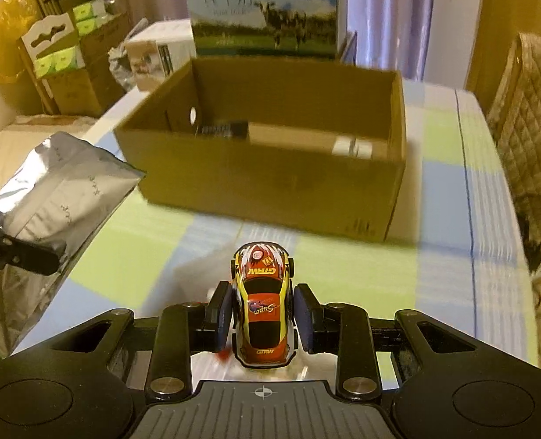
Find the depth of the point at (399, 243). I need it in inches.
Approximately 14.9 in.

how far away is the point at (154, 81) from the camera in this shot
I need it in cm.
Approximately 66.0 cm.

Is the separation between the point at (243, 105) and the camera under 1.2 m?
Yes.

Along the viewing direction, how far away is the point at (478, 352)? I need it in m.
Approximately 0.063 m.

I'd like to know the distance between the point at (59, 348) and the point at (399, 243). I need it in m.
Approximately 0.378 m.

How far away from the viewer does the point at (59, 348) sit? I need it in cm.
Approximately 6.4 cm.

